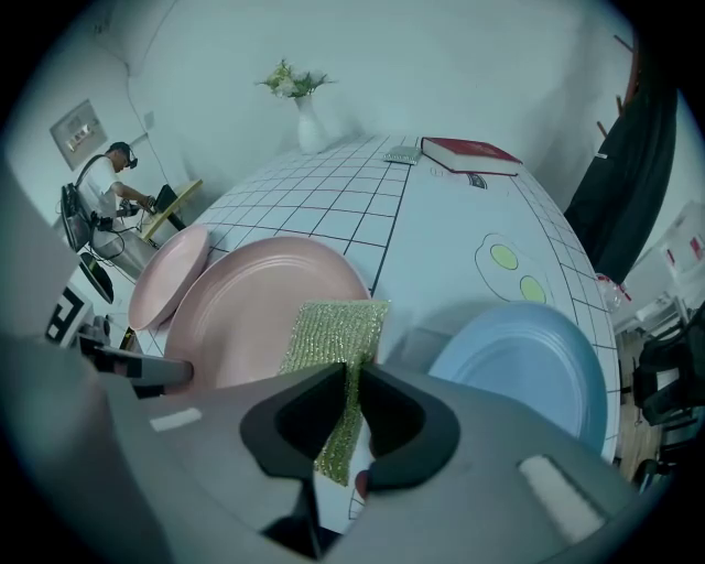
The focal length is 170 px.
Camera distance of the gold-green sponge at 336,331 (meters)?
0.117 m
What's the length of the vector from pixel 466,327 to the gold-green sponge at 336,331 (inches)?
3.9 in
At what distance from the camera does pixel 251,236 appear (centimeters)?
26.7 cm
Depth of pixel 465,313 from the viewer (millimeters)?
154 mm
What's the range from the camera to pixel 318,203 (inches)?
11.5 in
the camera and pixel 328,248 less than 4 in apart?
No
